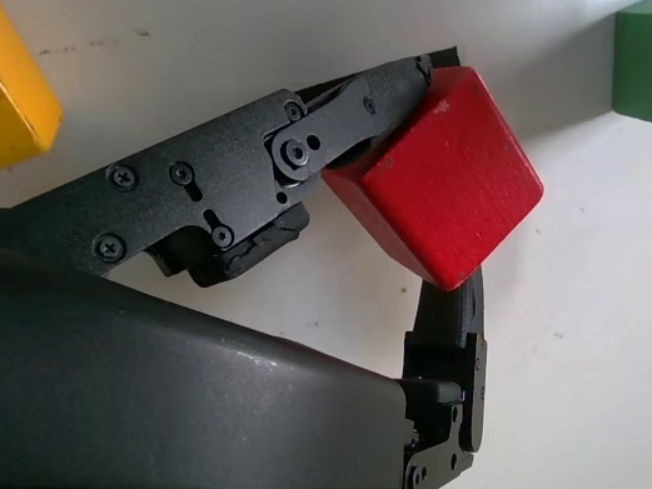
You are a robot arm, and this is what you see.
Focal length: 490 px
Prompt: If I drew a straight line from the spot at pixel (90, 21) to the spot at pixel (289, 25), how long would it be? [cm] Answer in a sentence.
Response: Going straight from the spot at pixel (90, 21) to the spot at pixel (289, 25) covers 6.3 centimetres.

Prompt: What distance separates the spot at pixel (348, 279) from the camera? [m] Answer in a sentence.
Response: Relative to the camera, the spot at pixel (348, 279) sits at a depth of 0.235 metres.

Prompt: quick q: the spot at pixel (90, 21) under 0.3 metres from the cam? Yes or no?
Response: Yes.

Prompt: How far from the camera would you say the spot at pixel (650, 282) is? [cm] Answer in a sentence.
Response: In this image, the depth of the spot at pixel (650, 282) is roughly 31.0 centimetres.

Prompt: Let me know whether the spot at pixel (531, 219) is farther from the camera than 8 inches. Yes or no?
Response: Yes.

